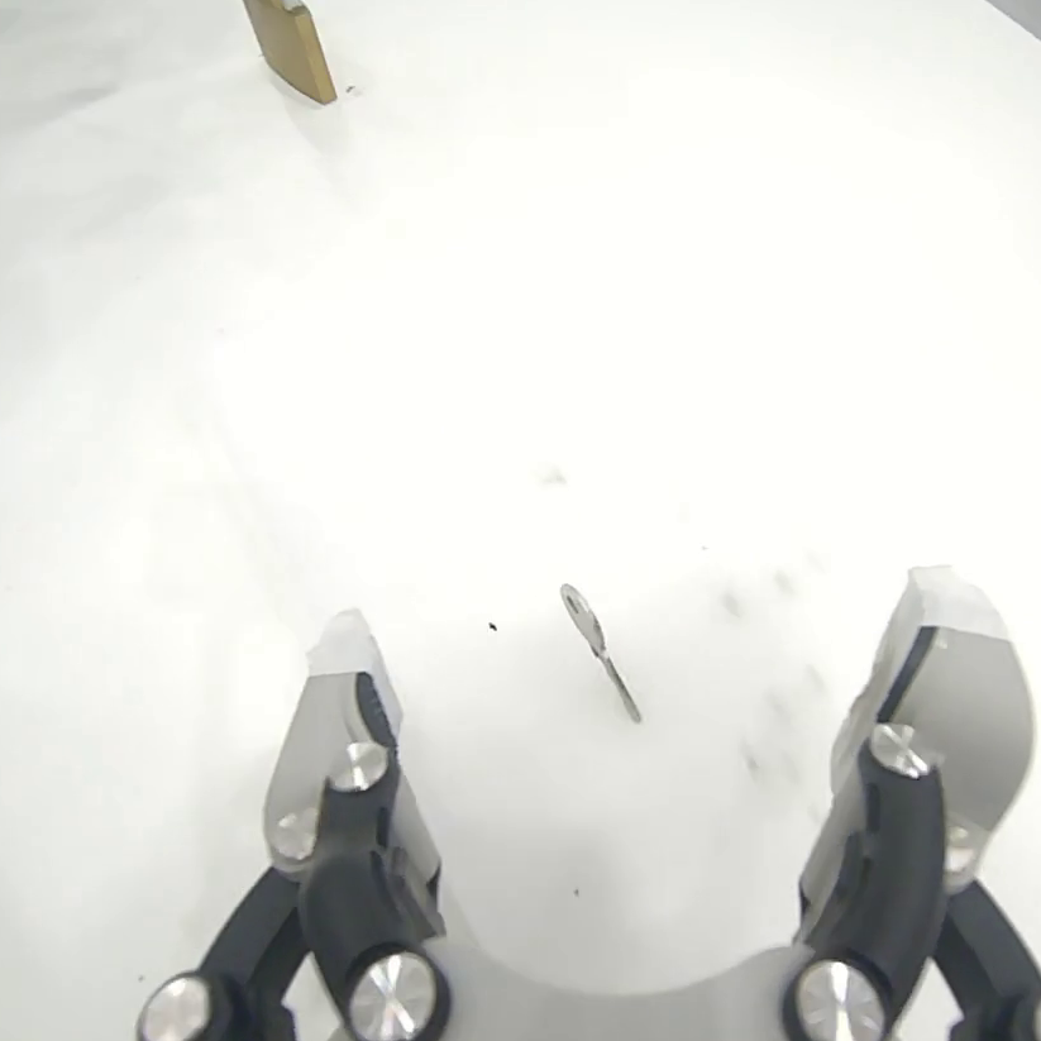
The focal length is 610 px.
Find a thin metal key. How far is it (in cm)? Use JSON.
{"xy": [579, 611], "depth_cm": 16.1}
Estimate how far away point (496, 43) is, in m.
0.253
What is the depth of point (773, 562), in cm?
17.1
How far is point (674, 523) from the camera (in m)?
0.173
